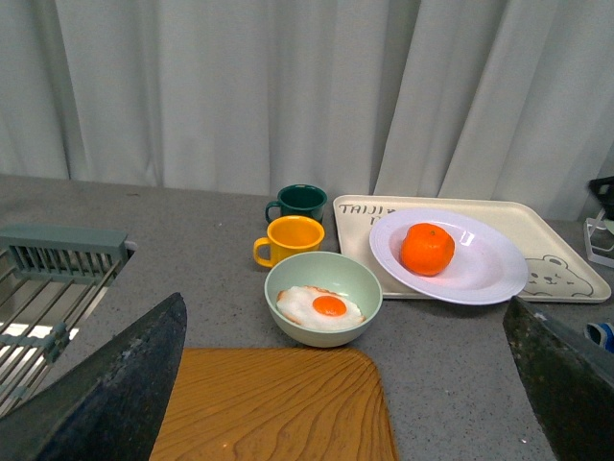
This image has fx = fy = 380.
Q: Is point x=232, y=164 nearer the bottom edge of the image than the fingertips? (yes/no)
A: No
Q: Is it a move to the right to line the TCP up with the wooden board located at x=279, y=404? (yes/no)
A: No
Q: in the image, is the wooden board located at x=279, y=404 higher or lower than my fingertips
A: Lower
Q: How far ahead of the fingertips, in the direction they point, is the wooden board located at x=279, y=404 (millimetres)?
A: 153 mm
